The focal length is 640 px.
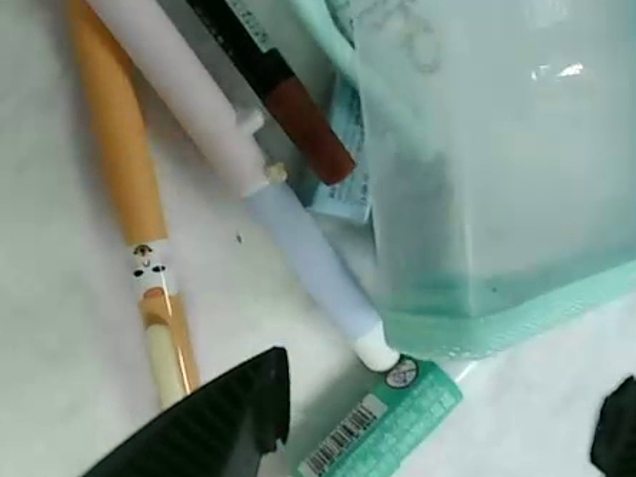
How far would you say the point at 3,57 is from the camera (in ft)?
0.47

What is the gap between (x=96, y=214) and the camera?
0.495 feet

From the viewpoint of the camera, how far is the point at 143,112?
0.502 feet

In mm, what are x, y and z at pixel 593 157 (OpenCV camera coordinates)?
(85, -25, 200)

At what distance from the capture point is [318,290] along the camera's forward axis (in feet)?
0.53

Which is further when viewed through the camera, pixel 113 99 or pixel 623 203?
pixel 623 203

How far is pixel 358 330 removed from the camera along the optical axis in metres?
0.17

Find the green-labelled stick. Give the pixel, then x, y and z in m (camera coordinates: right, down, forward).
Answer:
(375, 440), at (0.015, 0.051, 0.161)

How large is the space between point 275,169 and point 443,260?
4.5 centimetres

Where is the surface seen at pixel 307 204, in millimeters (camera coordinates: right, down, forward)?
(-2, -8, 158)

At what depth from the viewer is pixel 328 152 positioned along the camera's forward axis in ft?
0.49

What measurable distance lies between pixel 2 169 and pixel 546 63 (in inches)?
5.86

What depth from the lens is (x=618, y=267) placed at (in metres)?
0.17

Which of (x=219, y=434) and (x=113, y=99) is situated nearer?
(x=219, y=434)

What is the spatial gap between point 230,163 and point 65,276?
4.6 centimetres

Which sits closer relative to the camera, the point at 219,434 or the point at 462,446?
the point at 219,434

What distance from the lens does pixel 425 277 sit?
0.14 meters

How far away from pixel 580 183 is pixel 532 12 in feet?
0.17
